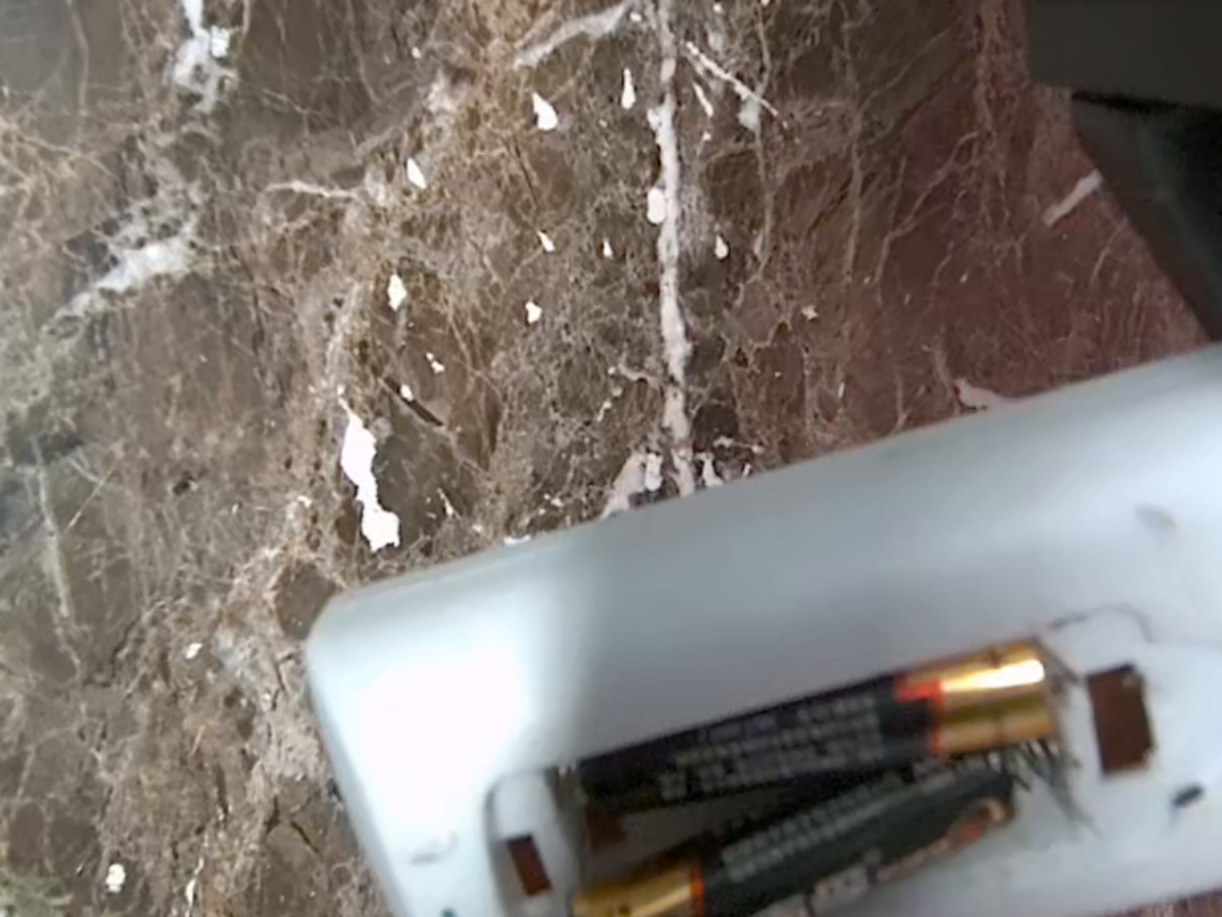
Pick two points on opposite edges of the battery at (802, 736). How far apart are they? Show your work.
Physical span ~ 4.2 cm
Endpoints: (578, 780), (1048, 688)
Span in pixels = sqrt((1048 - 578)**2 + (780 - 688)**2) = 479 px
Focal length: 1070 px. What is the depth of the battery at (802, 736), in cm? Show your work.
Depth = focal length * physical span / span in pixels = 1070 * 4.2 / 479 = 9.4 cm
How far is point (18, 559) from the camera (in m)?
0.227
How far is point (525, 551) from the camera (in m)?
0.102
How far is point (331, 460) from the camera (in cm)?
24.9
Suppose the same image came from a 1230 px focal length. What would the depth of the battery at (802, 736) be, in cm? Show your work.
Depth = focal length * physical span / span in pixels = 1230 * 4.2 / 479 = 10.8 cm
